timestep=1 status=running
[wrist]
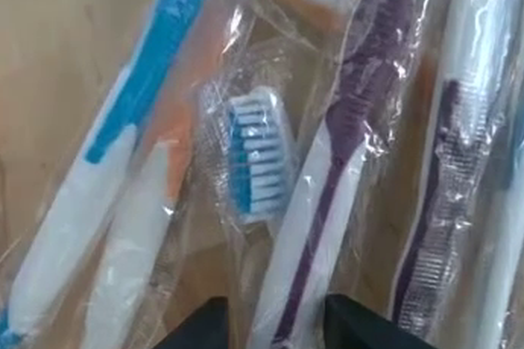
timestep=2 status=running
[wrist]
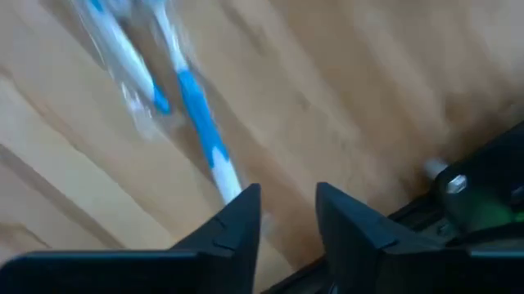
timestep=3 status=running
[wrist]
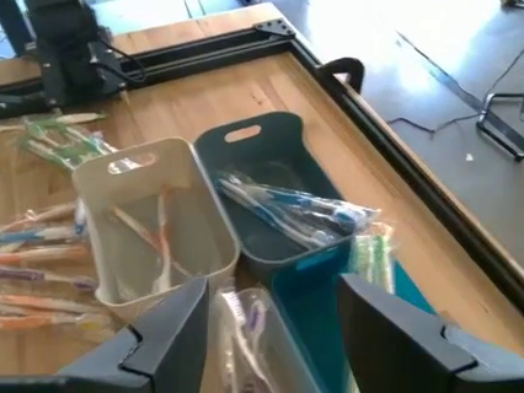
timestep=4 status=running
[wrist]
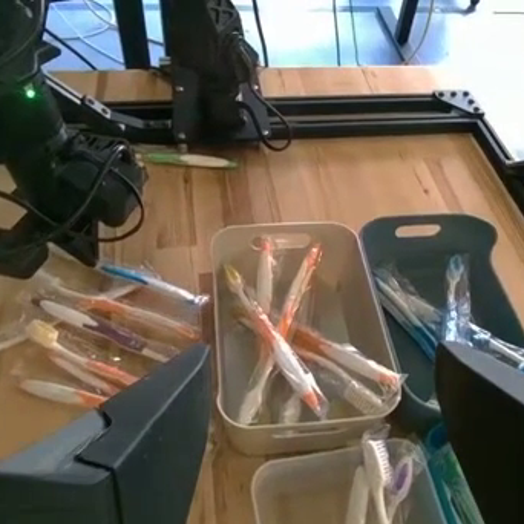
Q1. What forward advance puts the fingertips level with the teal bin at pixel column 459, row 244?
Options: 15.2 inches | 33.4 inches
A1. 15.2 inches

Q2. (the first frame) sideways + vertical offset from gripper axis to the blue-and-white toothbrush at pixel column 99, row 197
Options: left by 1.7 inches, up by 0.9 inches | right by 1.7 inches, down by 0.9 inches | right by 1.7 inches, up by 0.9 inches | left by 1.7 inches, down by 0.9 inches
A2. left by 1.7 inches, up by 0.9 inches

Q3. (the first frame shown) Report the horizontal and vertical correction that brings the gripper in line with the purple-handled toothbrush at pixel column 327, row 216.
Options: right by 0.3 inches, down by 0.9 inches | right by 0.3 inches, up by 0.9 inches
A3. right by 0.3 inches, up by 0.9 inches

